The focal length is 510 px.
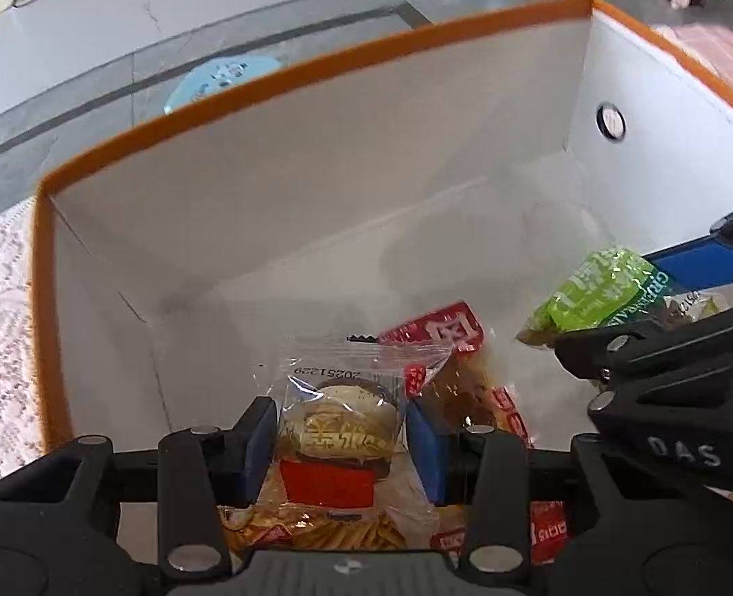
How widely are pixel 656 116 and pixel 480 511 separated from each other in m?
0.240

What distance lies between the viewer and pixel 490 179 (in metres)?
0.296

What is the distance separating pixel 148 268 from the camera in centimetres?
23.2

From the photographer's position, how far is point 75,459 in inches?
3.13

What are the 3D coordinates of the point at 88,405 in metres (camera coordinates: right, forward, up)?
(-0.088, 0.144, -0.035)

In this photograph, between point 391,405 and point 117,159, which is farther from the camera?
point 117,159

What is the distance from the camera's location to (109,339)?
0.189 meters

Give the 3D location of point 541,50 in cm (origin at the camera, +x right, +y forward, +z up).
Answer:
(9.2, 23.1, 12.7)

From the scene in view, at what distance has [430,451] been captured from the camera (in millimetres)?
107

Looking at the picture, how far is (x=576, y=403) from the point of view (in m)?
0.220

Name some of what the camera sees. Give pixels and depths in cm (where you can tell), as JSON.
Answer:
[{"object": "box", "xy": [322, 137], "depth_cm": 22.0}, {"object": "clear-wrapped pastry", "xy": [338, 427]}]

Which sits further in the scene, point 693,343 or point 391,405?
point 391,405

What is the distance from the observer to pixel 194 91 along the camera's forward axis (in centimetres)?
83.1

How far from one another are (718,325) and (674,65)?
167 millimetres

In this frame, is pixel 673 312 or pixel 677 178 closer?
pixel 673 312

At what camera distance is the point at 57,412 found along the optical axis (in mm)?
122

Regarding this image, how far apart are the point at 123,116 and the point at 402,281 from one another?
1.091 meters

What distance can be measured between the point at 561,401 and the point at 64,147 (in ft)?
4.032
